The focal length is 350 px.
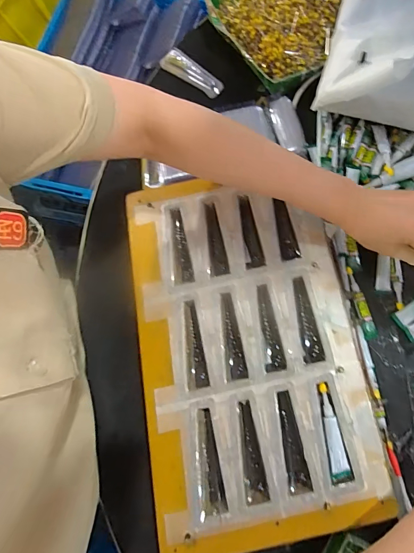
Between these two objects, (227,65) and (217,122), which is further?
(227,65)

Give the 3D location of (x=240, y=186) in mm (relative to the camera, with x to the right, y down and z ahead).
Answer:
(38, -95, 344)

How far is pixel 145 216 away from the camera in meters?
0.44

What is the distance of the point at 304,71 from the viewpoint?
0.44 metres

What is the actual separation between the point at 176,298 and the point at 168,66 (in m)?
0.36

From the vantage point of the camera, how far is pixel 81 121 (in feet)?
0.88

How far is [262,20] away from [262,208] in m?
0.29

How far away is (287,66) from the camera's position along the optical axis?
1.445ft

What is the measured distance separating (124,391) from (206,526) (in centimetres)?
16.2

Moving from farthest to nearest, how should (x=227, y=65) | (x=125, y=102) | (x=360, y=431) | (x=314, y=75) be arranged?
(x=227, y=65) → (x=314, y=75) → (x=360, y=431) → (x=125, y=102)

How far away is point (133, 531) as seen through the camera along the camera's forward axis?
436 mm

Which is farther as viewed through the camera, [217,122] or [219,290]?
[219,290]

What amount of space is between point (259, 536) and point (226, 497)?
4.4cm

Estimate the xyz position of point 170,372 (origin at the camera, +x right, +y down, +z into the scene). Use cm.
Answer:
(-3.0, 9.6, 40.6)

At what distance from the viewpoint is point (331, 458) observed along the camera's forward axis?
0.35 meters

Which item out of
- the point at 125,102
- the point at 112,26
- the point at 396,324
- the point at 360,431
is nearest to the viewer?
the point at 125,102

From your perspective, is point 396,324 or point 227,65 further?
point 227,65

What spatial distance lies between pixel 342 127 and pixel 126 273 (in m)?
0.34

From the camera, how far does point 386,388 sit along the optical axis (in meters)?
0.38

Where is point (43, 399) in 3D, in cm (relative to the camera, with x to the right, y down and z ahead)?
(-9.8, 7.4, 26.3)

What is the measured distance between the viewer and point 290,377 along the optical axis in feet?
1.22

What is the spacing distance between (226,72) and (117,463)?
0.53 m

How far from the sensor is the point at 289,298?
15.10 inches
